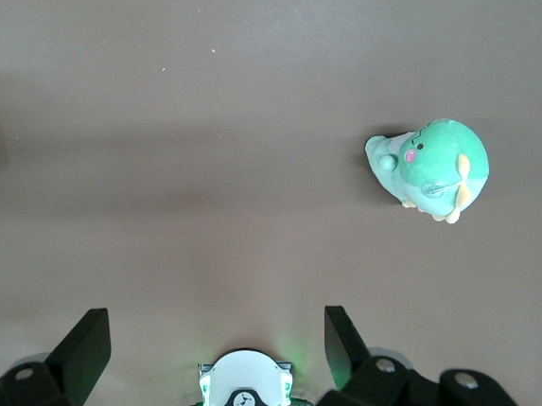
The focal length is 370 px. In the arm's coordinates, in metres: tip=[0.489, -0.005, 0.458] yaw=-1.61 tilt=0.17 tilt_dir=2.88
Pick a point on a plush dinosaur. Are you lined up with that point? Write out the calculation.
Plush dinosaur: at (433, 168)
Spot straight below the gripper: (242, 139)
Gap right in the image ≈ 0.239 m
Gap up in the image ≈ -0.010 m
Image right, in the arm's axes = (cos(yaw), sin(yaw)) = (cos(-1.61), sin(-1.61)) = (-0.039, -0.999)
Image up, in the arm's axes = (-sin(yaw), cos(yaw)) = (0.999, -0.039)
Move = gap right · image right + gap up · image up = 0.239 · (-0.039, -0.999) + (-0.010) · (0.999, -0.039) = (-0.019, -0.238) m
Goal = tip + move = (0.489, -0.005) + (-0.019, -0.238) = (0.470, -0.243) m
Distance to move = √((-0.019)² + (-0.238)²) = 0.239 m
Lined up (within 0.02 m)? 0.239 ≥ 0.02, so no
